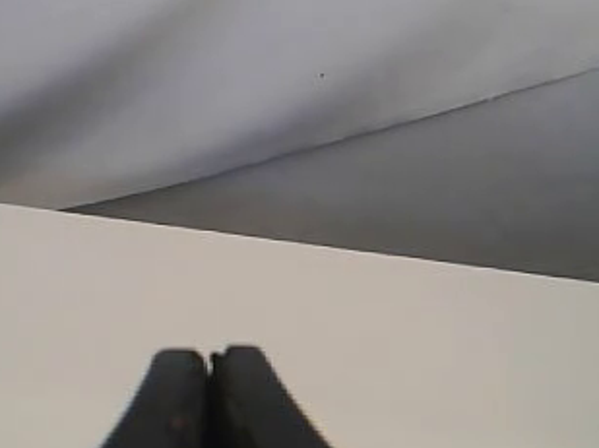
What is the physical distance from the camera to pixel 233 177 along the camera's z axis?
972mm

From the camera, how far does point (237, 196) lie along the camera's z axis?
0.982 meters

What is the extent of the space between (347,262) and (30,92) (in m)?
0.377

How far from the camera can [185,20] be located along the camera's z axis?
2.921 ft

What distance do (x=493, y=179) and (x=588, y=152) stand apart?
3.86 inches

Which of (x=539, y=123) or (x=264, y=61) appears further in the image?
(x=539, y=123)

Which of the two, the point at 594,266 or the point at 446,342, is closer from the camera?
the point at 446,342

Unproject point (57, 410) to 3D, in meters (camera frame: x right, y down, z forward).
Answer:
(-0.124, 0.095, 0.481)

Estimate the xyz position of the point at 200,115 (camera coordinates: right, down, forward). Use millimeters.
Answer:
(-97, -107, 933)

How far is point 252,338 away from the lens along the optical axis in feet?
1.923

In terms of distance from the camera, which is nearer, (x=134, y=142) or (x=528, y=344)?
(x=528, y=344)

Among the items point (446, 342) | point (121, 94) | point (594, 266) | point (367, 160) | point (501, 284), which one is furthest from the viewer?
point (594, 266)

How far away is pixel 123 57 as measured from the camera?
35.24 inches

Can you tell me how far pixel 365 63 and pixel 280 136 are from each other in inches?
4.33

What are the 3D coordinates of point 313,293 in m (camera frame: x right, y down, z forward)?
(0.009, 0.048, 0.656)

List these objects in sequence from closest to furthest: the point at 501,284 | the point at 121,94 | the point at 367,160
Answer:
1. the point at 501,284
2. the point at 121,94
3. the point at 367,160

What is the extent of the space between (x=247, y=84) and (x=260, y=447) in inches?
33.59

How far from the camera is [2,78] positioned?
88.4cm

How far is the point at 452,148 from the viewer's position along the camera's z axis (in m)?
0.997

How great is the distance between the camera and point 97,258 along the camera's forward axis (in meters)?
0.638

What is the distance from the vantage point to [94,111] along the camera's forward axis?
35.96 inches

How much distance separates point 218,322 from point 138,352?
6.5 centimetres

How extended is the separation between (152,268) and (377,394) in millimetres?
179
